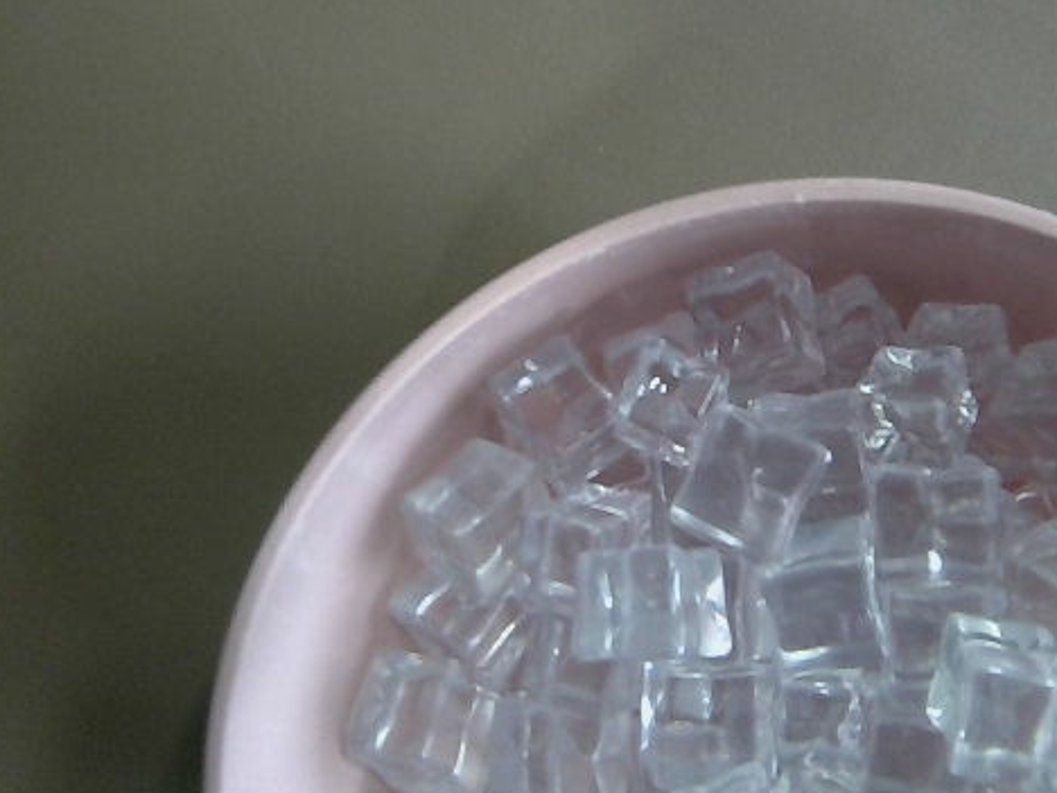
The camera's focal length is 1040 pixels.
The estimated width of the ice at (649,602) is 3cm.
